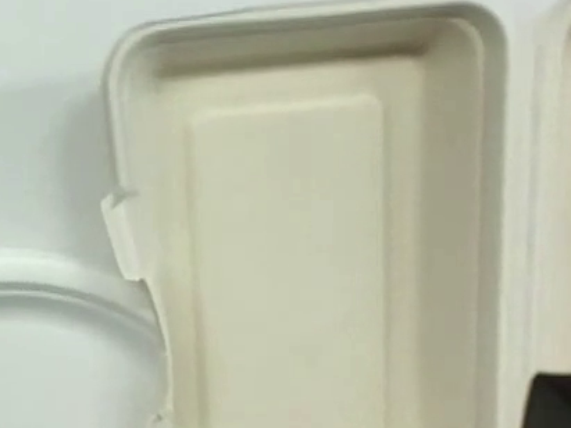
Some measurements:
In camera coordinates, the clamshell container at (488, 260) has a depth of 0.436 meters.
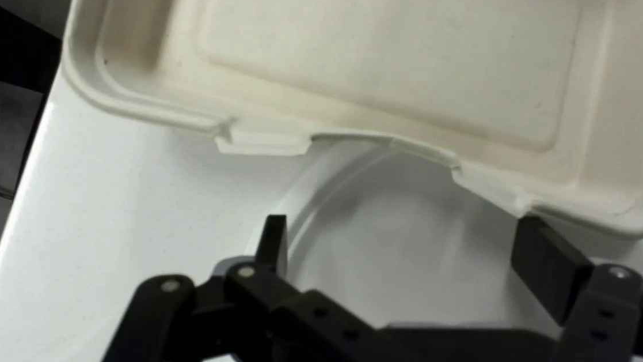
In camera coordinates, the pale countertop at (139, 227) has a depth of 0.193 meters.
